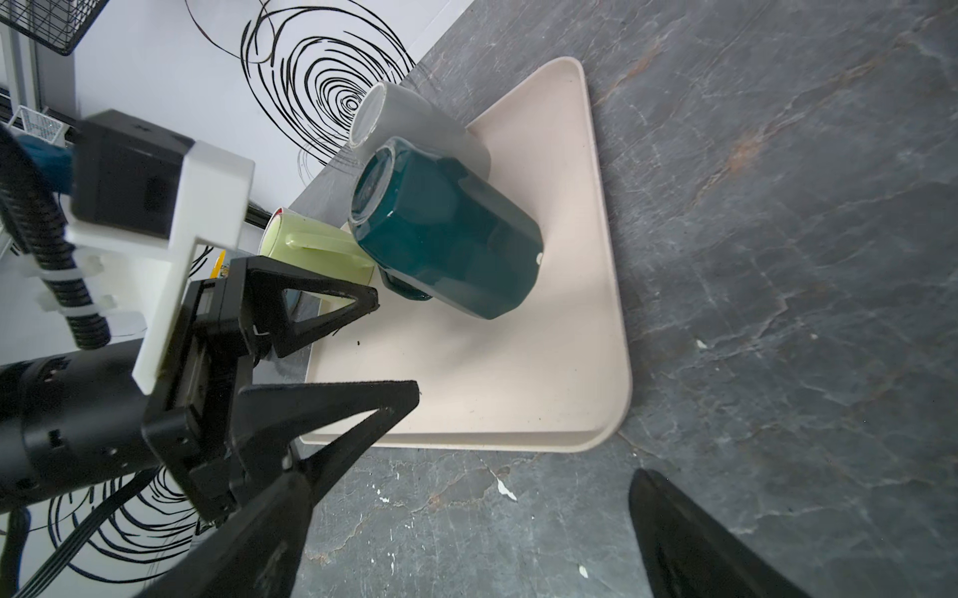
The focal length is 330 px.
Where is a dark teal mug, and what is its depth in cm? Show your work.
Pixel: (454, 243)
Edges: (352, 199), (538, 267)
Apparent size = √((538 − 352)² + (267 − 199)²) = 198 px
True size ≈ 12.4 cm
Depth = focal length × true size / apparent size = 330 × 12.4 / 198 = 20.7 cm
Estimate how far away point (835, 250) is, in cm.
13.5
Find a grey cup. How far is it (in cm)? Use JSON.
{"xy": [394, 113], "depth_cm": 24.2}
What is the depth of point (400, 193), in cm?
17.2
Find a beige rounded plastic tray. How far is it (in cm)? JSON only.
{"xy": [524, 378], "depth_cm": 21.5}
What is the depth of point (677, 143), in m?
0.191
